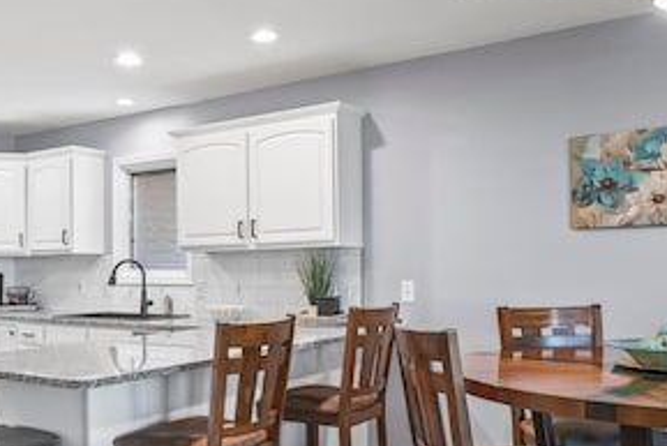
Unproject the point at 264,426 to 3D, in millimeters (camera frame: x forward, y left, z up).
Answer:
(2571, 255, -736)

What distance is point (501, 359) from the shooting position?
2.68 m

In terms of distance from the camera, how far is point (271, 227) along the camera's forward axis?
4404 mm

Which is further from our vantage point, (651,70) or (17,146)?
(17,146)

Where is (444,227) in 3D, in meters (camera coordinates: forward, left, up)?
(4.25, -0.61, -0.04)

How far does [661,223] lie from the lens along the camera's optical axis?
12.2 feet

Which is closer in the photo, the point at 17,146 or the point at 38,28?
the point at 38,28

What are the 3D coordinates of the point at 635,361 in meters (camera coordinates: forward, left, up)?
(2.35, -0.92, -0.44)

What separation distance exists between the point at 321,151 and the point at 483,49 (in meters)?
1.04

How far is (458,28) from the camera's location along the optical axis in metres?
3.93

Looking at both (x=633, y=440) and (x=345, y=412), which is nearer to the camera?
(x=633, y=440)

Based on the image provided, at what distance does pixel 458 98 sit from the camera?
428 centimetres

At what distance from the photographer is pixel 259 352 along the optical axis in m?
2.50

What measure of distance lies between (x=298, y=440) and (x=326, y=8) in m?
2.14

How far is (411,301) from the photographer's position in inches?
170

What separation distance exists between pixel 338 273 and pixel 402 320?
1.59ft

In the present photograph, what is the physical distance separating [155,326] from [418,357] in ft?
9.81

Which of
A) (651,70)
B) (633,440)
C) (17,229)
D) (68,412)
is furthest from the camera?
(17,229)

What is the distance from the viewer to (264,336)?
2429mm

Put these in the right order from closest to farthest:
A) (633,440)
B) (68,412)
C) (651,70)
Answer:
(633,440) → (68,412) → (651,70)

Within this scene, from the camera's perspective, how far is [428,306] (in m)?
4.27

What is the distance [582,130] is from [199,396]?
2378 millimetres

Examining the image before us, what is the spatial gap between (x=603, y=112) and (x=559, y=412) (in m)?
2.43
